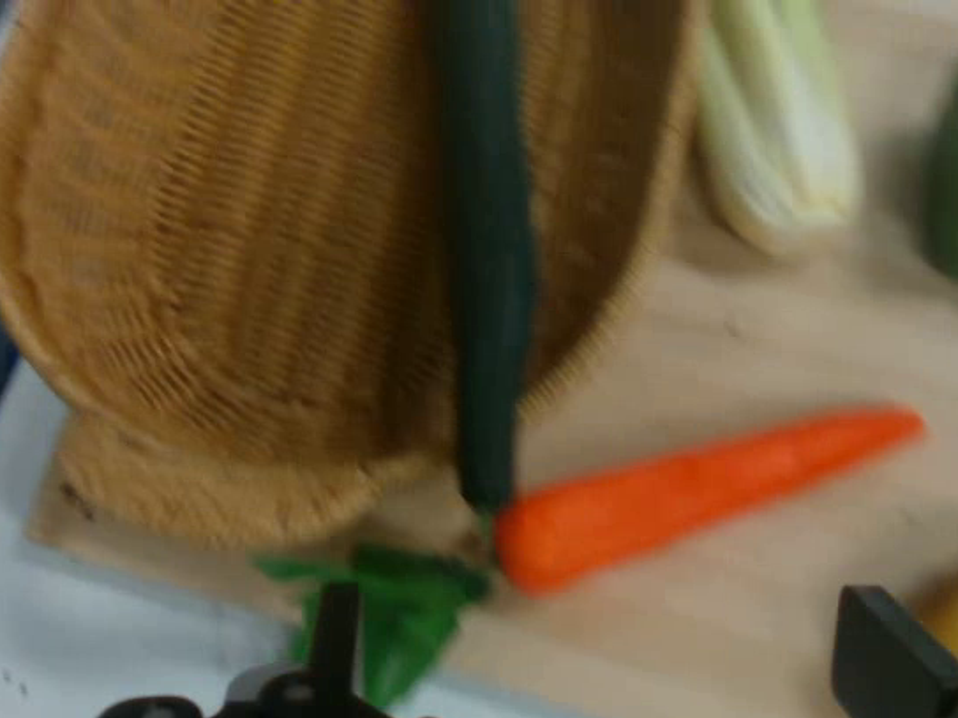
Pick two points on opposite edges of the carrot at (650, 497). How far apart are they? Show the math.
Actual size ≈ 16.1 cm
Edges: (501, 558), (872, 407)
Size in the image = √((872 - 501)² + (558 - 407)²) = 401 px
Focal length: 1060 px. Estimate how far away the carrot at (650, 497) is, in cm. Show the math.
Depth = focal length × actual size / size in the image = 1060 × 16.1 / 401 = 42.6 cm
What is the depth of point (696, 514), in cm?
39.9
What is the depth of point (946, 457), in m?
0.423
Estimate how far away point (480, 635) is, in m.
0.414
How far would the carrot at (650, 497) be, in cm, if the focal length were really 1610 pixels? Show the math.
Depth = focal length × actual size / size in the image = 1610 × 16.1 / 401 = 64.6 cm
